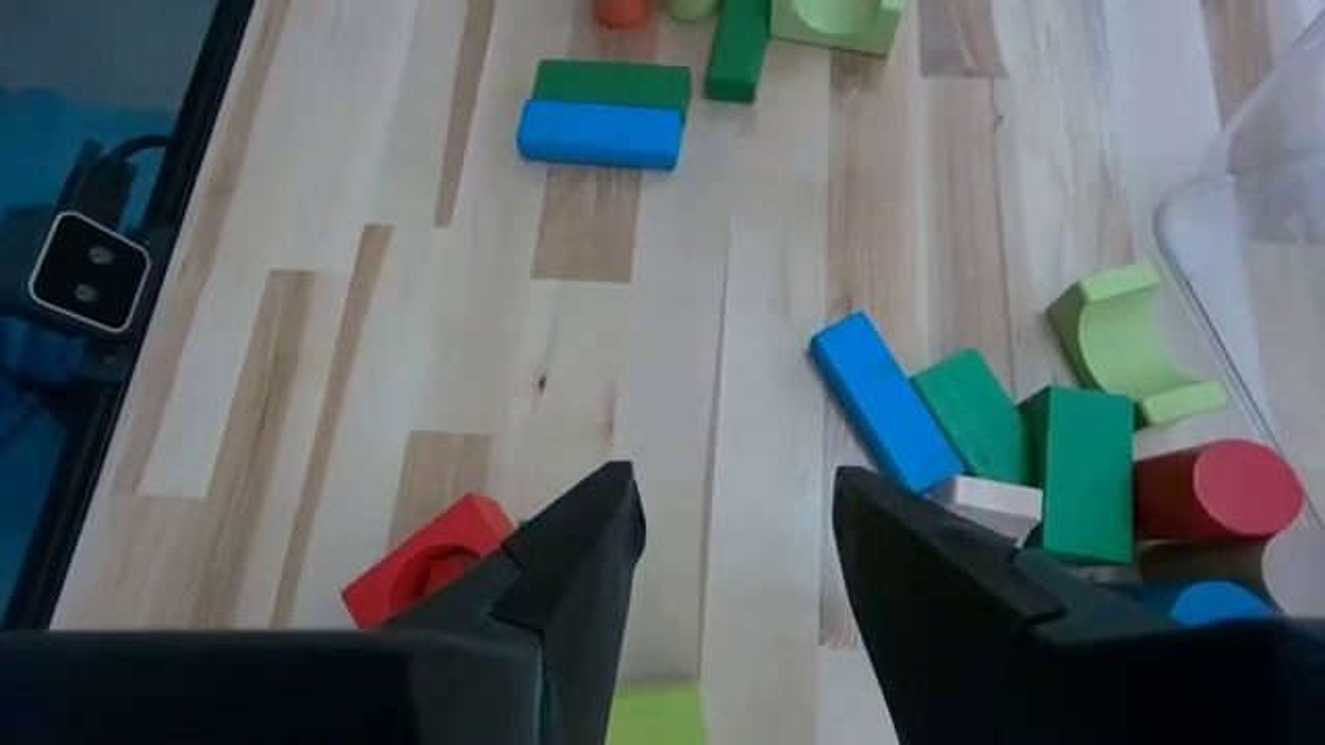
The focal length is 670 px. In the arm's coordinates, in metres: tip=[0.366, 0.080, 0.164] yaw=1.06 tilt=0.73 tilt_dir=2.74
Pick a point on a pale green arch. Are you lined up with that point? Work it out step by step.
Pale green arch: pixel (1119, 338)
Spot straight below the gripper: (744, 572)
Error right in the image: about 0.151 m
Error up in the image: about 0.087 m
Image right, in the arm's axes = (cos(yaw), sin(yaw)) = (cos(1.06), sin(1.06)) = (0.489, 0.872)
Image up, in the arm's axes = (-sin(yaw), cos(yaw)) = (-0.872, 0.489)
Move = error right * image right + error up * image up = 0.151 * (0.489, 0.872) + 0.087 * (-0.872, 0.489) = (-0.002, 0.174) m
Target = tip + move = (0.366, 0.080) + (-0.002, 0.174) = (0.364, 0.254) m
Distance to move = sqrt((-0.002)^2 + 0.174^2) = 0.174 m
Lined up (within 0.02 m)? 0.174 >= 0.02, so no
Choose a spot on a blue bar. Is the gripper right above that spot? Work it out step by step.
Blue bar: pixel (882, 400)
Spot straight below the gripper: (744, 572)
Error right in the image: about 0.057 m
Error up in the image: about 0.064 m
Image right, in the arm's axes = (cos(yaw), sin(yaw)) = (cos(1.06), sin(1.06)) = (0.489, 0.872)
Image up, in the arm's axes = (-sin(yaw), cos(yaw)) = (-0.872, 0.489)
Move = error right * image right + error up * image up = 0.057 * (0.489, 0.872) + 0.064 * (-0.872, 0.489) = (-0.028, 0.081) m
Target = tip + move = (0.366, 0.080) + (-0.028, 0.081) = (0.338, 0.161) m
Distance to move = sqrt((-0.028)^2 + 0.081^2) = 0.086 m
Lined up (within 0.02 m)? 0.086 >= 0.02, so no
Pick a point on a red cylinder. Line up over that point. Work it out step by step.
Red cylinder: pixel (1220, 491)
Spot straight below the gripper: (744, 572)
Error right in the image: about 0.145 m
Error up in the image: about 0.017 m
Image right, in the arm's axes = (cos(yaw), sin(yaw)) = (cos(1.06), sin(1.06)) = (0.489, 0.872)
Image up, in the arm's axes = (-sin(yaw), cos(yaw)) = (-0.872, 0.489)
Move = error right * image right + error up * image up = 0.145 * (0.489, 0.872) + 0.017 * (-0.872, 0.489) = (0.056, 0.135) m
Target = tip + move = (0.366, 0.080) + (0.056, 0.135) = (0.422, 0.215) m
Distance to move = sqrt(0.056^2 + 0.135^2) = 0.146 m
Already lined up (within 0.02 m)? 0.146 >= 0.02, so no
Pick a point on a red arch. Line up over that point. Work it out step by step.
Red arch: pixel (425, 563)
Spot straight below the gripper: (744, 572)
Error right in the image: about -0.120 m
Error up in the image: about 0.001 m
Image right, in the arm's axes = (cos(yaw), sin(yaw)) = (cos(1.06), sin(1.06)) = (0.489, 0.872)
Image up, in the arm's axes = (-sin(yaw), cos(yaw)) = (-0.872, 0.489)
Move = error right * image right + error up * image up = -0.120 * (0.489, 0.872) + 0.001 * (-0.872, 0.489) = (-0.060, -0.104) m
Target = tip + move = (0.366, 0.080) + (-0.060, -0.104) = (0.306, -0.024) m
Distance to move = sqrt((-0.060)^2 + (-0.104)^2) = 0.120 m
Already lined up (within 0.02 m)? 0.120 >= 0.02, so no
